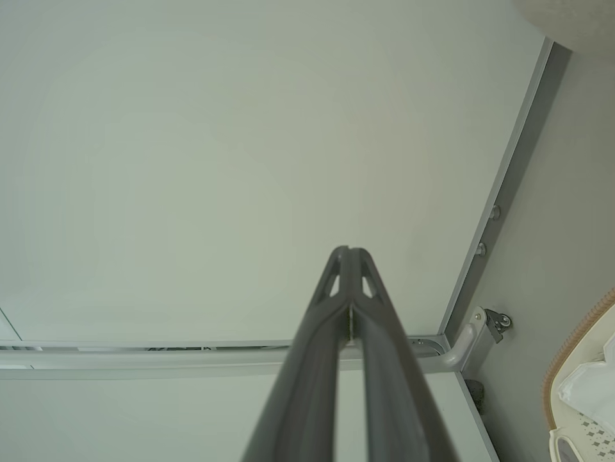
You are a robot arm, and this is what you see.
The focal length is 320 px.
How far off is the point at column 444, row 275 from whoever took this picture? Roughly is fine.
Looks like 79 cm.
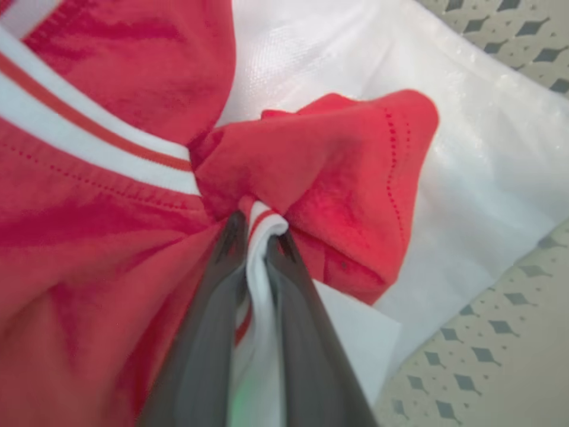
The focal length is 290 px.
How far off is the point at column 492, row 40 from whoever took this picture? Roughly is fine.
Looks like 12 cm.
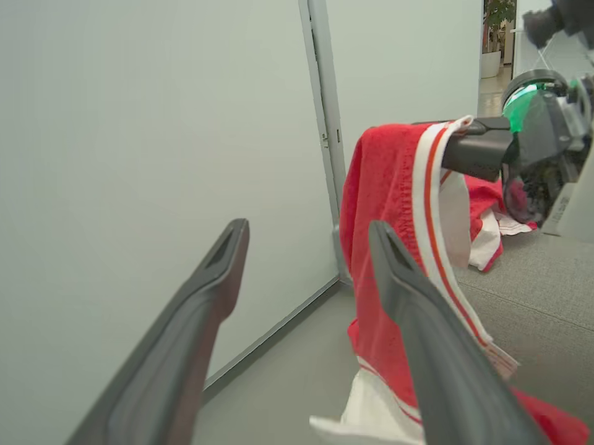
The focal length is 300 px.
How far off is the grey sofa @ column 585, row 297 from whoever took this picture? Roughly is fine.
Looks like 36 cm.
